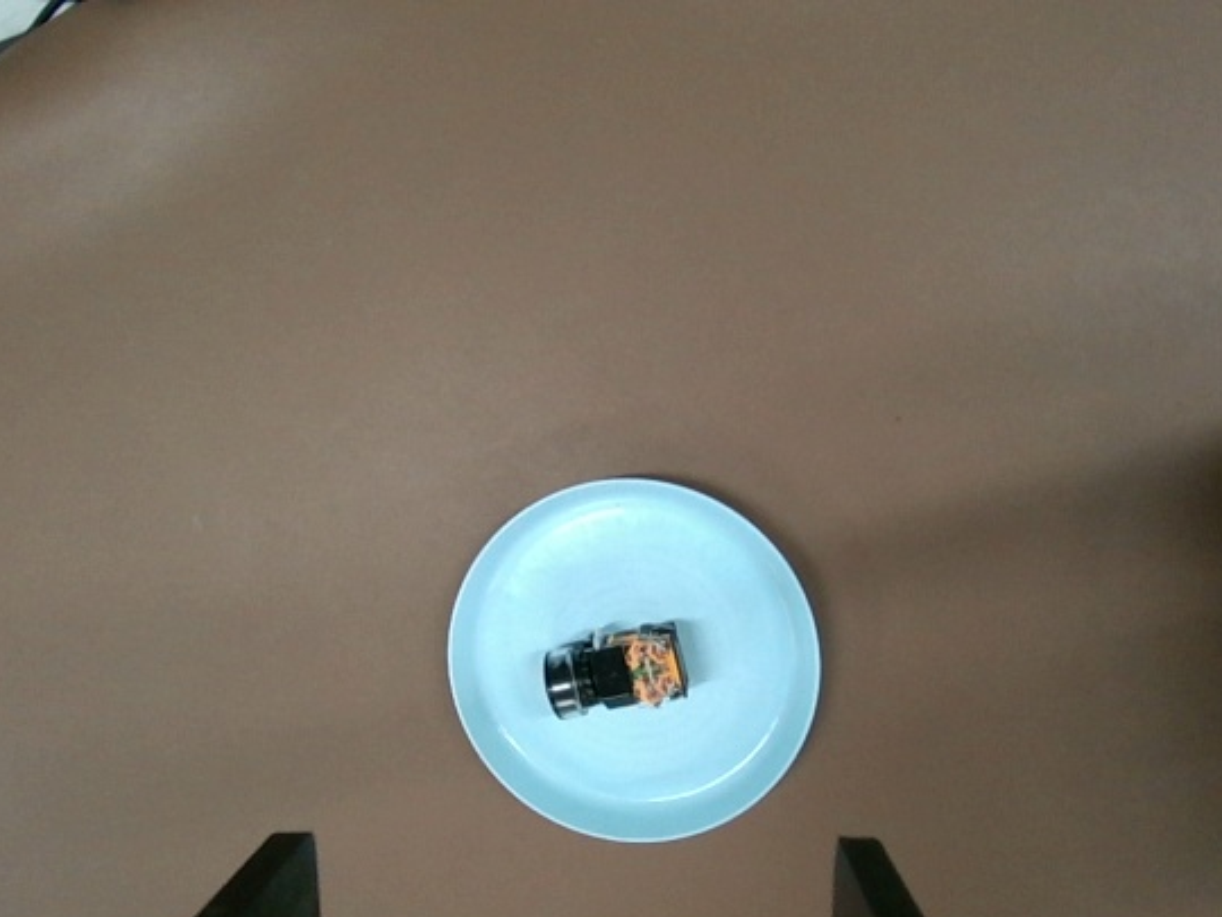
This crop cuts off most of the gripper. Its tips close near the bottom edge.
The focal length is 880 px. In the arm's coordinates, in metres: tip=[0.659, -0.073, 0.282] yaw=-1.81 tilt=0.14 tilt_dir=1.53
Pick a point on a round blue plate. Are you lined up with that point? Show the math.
Round blue plate: at (716, 746)
Spot straight below the gripper: (686, 612)
Error right in the picture ≈ 0.015 m
Error up in the picture ≈ -0.069 m
Picture right, in the arm's axes = (cos(yaw), sin(yaw)) = (cos(-1.81), sin(-1.81)) = (-0.237, -0.972)
Picture up, in the arm's axes = (-sin(yaw), cos(yaw)) = (0.972, -0.237)
Move = error right × picture right + error up × picture up = 0.015 × (-0.237, -0.972) + (-0.069) × (0.972, -0.237) = (-0.071, 0.002) m
Target = tip + move = (0.659, -0.073) + (-0.071, 0.002) = (0.588, -0.071) m
Length of the move = √((-0.071)² + 0.002²) = 0.071 m
Lined up (within 0.02 m)? 0.071 ≥ 0.02, so no
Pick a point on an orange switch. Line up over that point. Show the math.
Orange switch: at (618, 673)
Spot straight below the gripper: (686, 612)
Error right in the picture ≈ -0.030 m
Error up in the picture ≈ -0.025 m
Picture right, in the arm's axes = (cos(yaw), sin(yaw)) = (cos(-1.81), sin(-1.81)) = (-0.237, -0.972)
Picture up, in the arm's axes = (-sin(yaw), cos(yaw)) = (0.972, -0.237)
Move = error right × picture right + error up × picture up = -0.030 × (-0.237, -0.972) + (-0.025) × (0.972, -0.237) = (-0.017, 0.035) m
Target = tip + move = (0.659, -0.073) + (-0.017, 0.035) = (0.642, -0.038) m
Length of the move = √((-0.017)² + 0.035²) = 0.039 m
Already lined up (within 0.02 m)? 0.039 ≥ 0.02, so no
